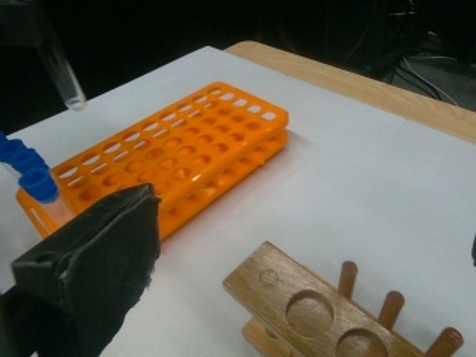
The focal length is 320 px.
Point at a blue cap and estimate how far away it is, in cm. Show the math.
Position in the image: (36, 182)
Edges: (31, 194), (50, 175)
Span in the image = √((50 − 31)² + (194 − 175)²) = 27 px
True span ≈ 1.5 cm
Depth = focal length × true span ÷ span in the image = 320 × 1.5 ÷ 27 = 17.8 cm
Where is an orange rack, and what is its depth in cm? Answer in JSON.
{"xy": [195, 146], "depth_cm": 31.4}
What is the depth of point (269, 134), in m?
0.333
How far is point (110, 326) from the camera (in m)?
0.066
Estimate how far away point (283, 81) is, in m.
0.491
